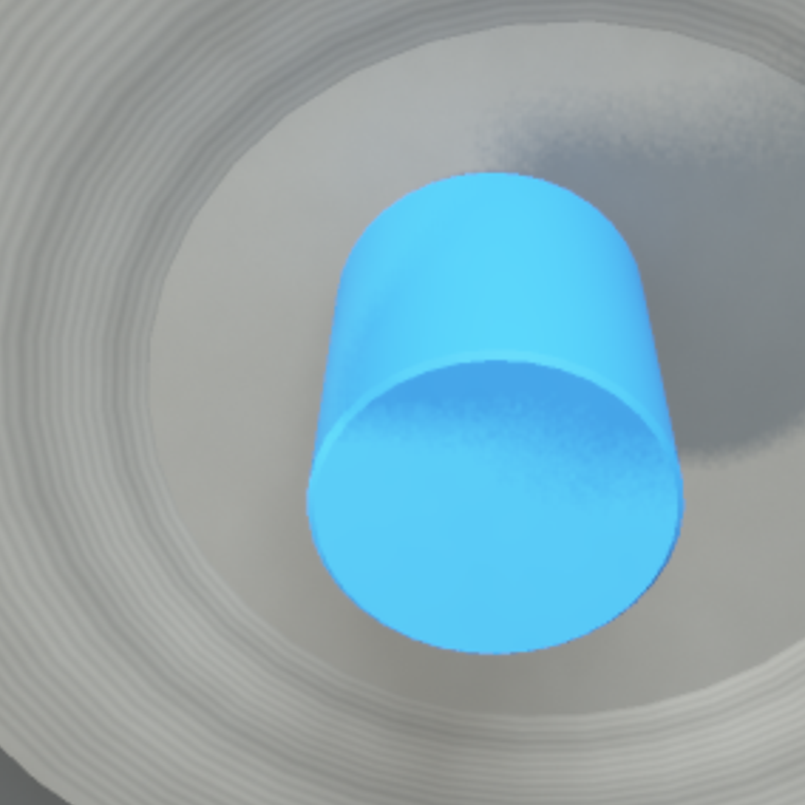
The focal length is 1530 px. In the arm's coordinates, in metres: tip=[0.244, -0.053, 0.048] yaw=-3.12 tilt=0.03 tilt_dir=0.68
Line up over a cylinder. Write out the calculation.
Cylinder: pixel (494, 420)
Going straight down, the gripper lands at: (431, 169)
Offset right in the picture ≈ 0.008 m
Offset up in the picture ≈ -0.009 m
Picture right, in the arm's axes = (cos(yaw), sin(yaw)) = (cos(-3.12), sin(-3.12)) = (-1.000, -0.022)
Picture up, in the arm's axes = (-sin(yaw), cos(yaw)) = (0.022, -1.000)
Move = offset right × picture right + offset up × picture up = 0.008 × (-1.000, -0.022) + (-0.009) × (0.022, -1.000) = (-0.008, 0.009) m
Goal = tip + move = (0.244, -0.053) + (-0.008, 0.009) = (0.236, -0.044) m
Distance to move = √((-0.008)² + 0.009²) = 0.012 m
Lined up before moving (within 0.02 m)? 0.012 < 0.02, so yes
